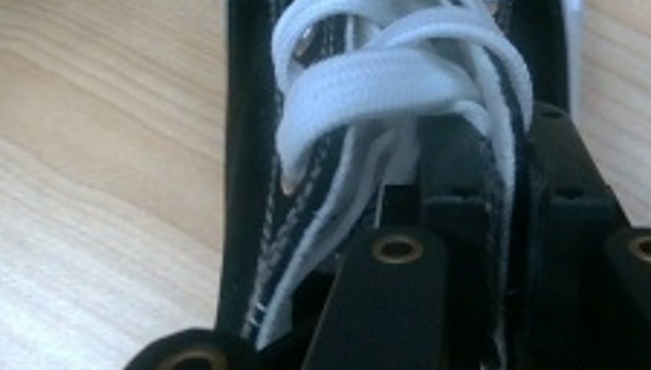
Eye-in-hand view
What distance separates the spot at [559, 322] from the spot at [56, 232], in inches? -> 5.5
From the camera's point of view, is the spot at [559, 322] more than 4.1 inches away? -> Nope.
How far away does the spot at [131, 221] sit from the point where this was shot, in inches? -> 6.9
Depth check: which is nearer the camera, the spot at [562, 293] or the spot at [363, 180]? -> spot at [562, 293]
